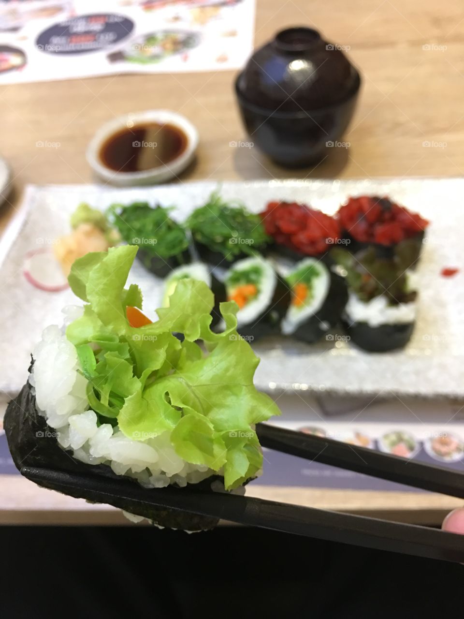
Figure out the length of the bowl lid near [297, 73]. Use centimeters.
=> ~8.0 centimeters
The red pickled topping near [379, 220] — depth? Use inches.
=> ~18.1 inches
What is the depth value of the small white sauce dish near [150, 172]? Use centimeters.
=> ~53.6 centimeters
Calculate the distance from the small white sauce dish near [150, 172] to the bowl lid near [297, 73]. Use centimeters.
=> ~13.7 centimeters
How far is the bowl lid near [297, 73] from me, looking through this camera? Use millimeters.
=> ~470 millimeters
